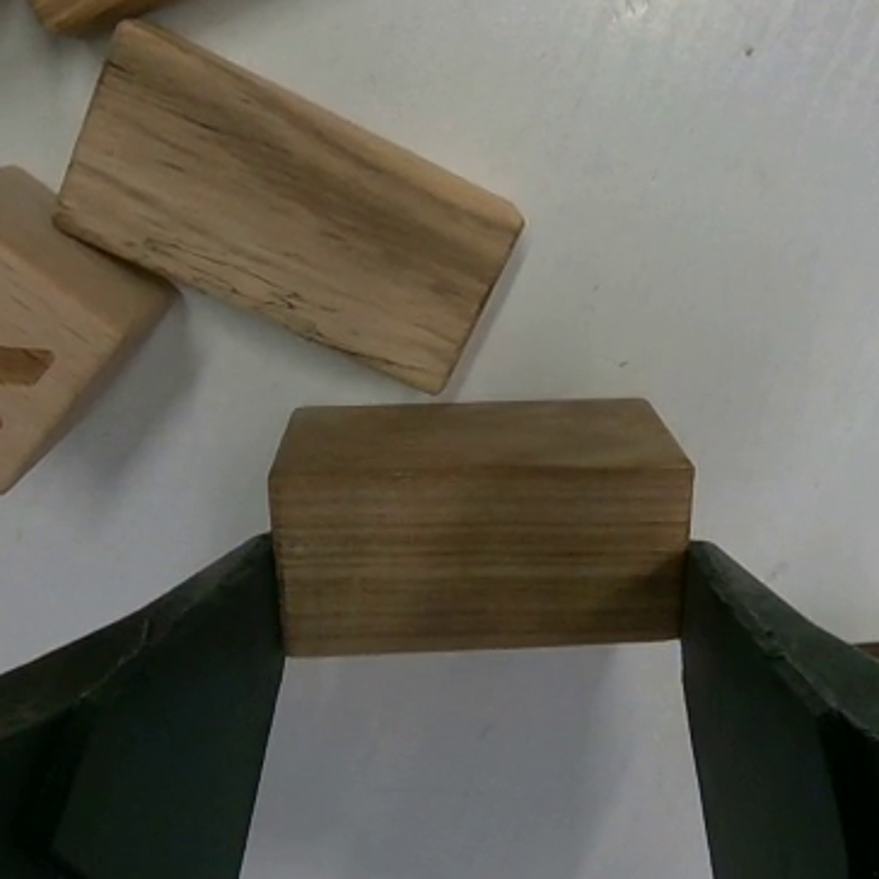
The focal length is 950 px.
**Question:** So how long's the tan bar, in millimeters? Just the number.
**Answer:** 60

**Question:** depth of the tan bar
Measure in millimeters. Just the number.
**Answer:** 131

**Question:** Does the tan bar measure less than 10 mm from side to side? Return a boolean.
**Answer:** False

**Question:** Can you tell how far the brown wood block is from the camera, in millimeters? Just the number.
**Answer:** 133

